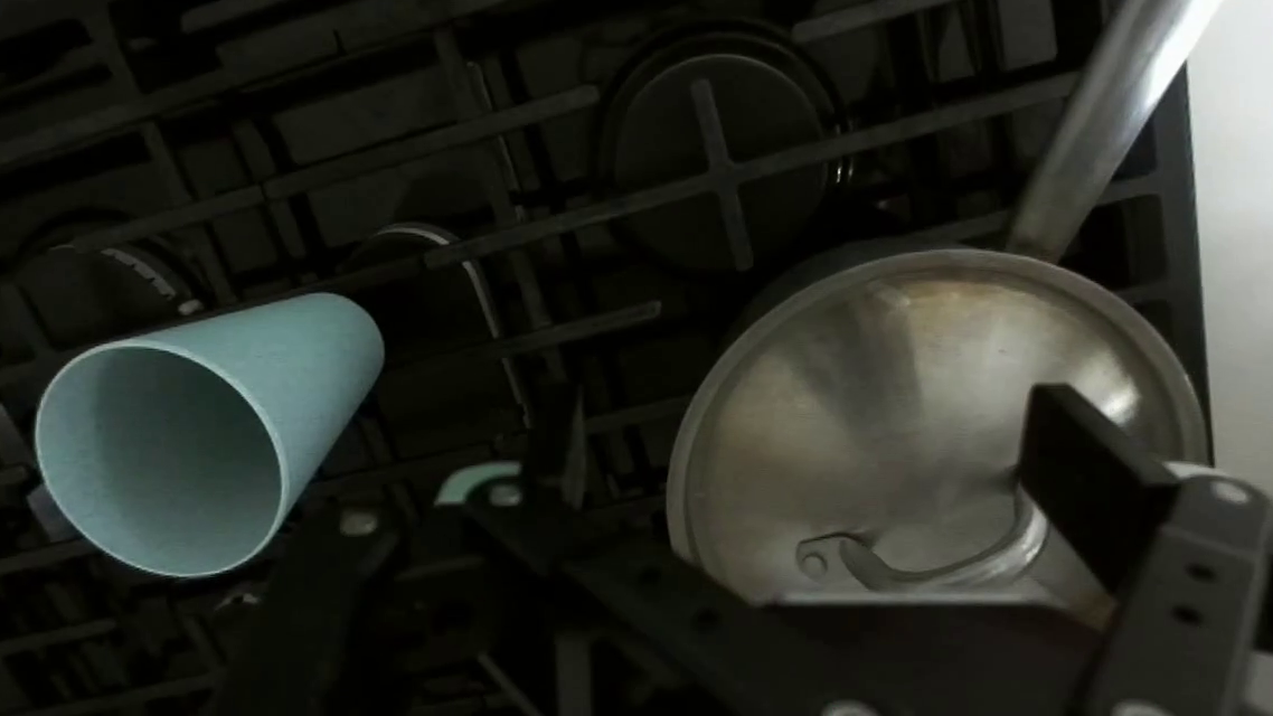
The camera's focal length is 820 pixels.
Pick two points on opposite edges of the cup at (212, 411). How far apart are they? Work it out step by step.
Real span ≈ 8.6 cm
Edge pixels: (191, 323), (248, 558)
Span in the image = √((248 - 191)² + (558 - 323)²) = 242 px
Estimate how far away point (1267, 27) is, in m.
0.374
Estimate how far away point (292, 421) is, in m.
0.289
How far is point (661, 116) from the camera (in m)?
0.404
